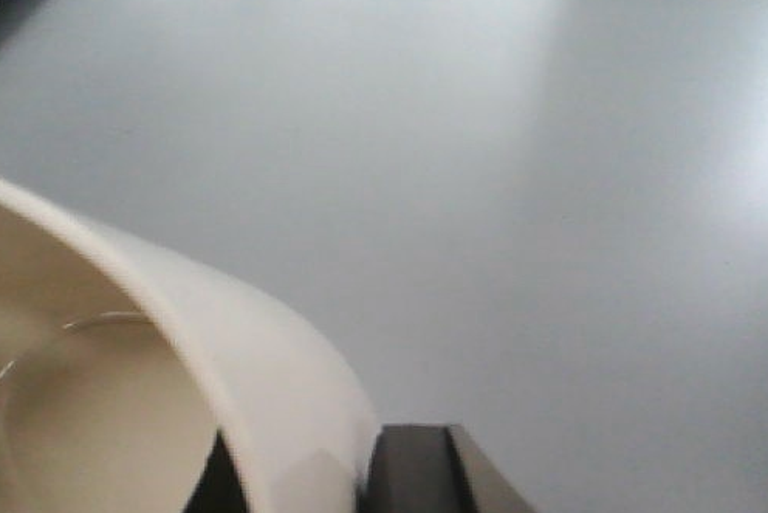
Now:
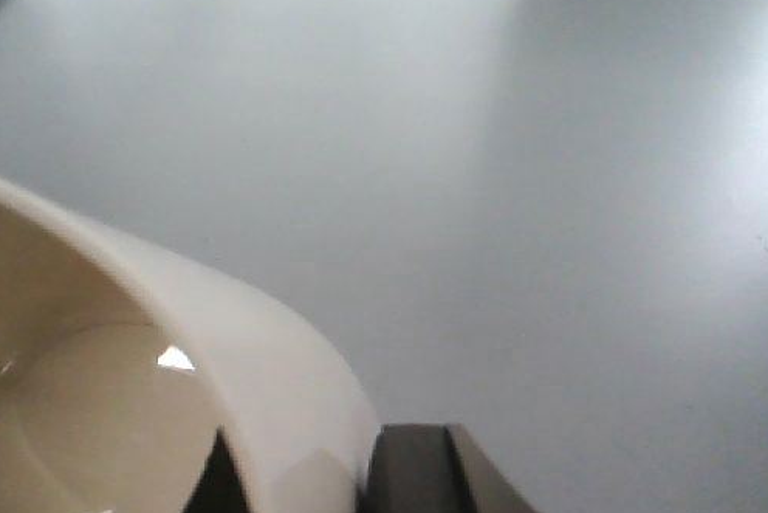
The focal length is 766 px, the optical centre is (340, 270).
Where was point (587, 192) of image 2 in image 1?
[636, 104]
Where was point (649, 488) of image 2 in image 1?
[682, 340]
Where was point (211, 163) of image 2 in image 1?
[288, 76]
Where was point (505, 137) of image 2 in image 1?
[561, 57]
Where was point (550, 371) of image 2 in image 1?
[596, 247]
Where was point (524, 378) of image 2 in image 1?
[571, 253]
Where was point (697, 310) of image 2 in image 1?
[734, 201]
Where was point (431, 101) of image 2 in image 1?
[492, 27]
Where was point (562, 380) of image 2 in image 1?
[607, 254]
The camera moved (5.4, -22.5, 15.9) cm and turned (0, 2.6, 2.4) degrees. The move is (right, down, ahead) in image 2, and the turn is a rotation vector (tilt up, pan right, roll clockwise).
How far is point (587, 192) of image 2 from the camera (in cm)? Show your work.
Same point in image 1: (636, 104)
Lens distortion: small
With the camera's turn undone = (636, 104) rotated by (0, -2.6, -2.4) degrees = (590, 95)
Disparity in y = 95 - 192 = -97 px
Pixels from centre = 95 - 270 = -175 px
Depth = (focal length * move down - pixels from centre * move ahead) / disparity = (766 * (-22.5) - (-175) * 15.9) / (-97) = (-17235 - (-2782.5)) / (-97) = -14452.5 / (-97) = 149.0 cm
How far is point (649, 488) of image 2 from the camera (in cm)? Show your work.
Same point in image 1: (682, 340)
Lens distortion: small
With the camera's turn undone = (682, 340) rotated by (0, -2.6, -2.4) degrees = (644, 325)
Disparity in y = 325 - 488 = -163 px
Pixels from centre = 325 - 270 = 55 px
Depth = (focal length * move down - pixels from centre * move ahead) / disparity = (766 * (-22.5) - 55 * 15.9) / (-163) = (-17235 - 874.5) / (-163) = -18109.5 / (-163) = 111.1 cm
